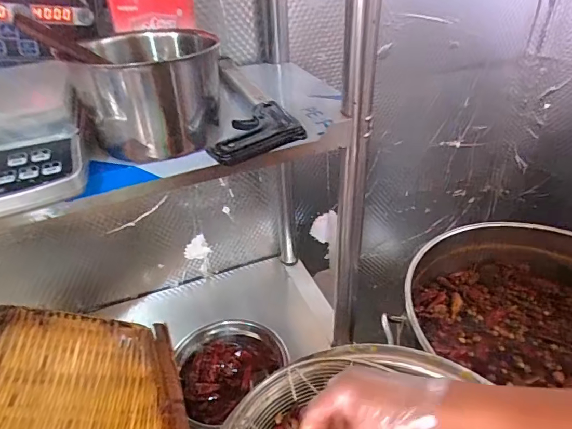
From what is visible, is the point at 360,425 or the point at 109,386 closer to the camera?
the point at 360,425

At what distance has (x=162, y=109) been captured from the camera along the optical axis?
0.401m

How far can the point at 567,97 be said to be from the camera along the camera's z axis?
94.9cm

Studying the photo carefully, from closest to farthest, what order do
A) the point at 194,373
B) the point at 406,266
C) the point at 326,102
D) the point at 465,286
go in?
1. the point at 326,102
2. the point at 194,373
3. the point at 465,286
4. the point at 406,266

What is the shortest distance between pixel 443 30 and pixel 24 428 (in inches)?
40.95

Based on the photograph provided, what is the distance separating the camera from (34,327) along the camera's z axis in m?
0.647

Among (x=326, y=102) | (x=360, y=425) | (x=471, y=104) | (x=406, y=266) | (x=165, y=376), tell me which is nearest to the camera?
(x=360, y=425)

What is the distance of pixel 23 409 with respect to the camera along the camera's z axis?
60.7 cm

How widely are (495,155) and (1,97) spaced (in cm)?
110.1

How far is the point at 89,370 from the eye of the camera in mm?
657

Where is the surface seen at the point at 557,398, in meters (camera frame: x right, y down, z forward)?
(0.232, 0.158, 0.347)

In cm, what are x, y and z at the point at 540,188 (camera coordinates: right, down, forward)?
(70.0, -7.1, 111.6)

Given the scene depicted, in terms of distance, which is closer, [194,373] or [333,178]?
[194,373]

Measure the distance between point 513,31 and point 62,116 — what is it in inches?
38.26

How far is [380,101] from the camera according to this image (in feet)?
2.862

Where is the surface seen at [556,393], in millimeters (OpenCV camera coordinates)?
(235, 155, 353)

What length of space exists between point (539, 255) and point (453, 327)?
0.260 metres

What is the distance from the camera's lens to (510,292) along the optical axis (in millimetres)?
859

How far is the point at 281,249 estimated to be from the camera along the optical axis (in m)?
0.986

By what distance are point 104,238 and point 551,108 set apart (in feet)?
3.503

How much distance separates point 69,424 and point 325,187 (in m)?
0.645

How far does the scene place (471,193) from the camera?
1.170m

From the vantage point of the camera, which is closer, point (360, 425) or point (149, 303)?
point (360, 425)
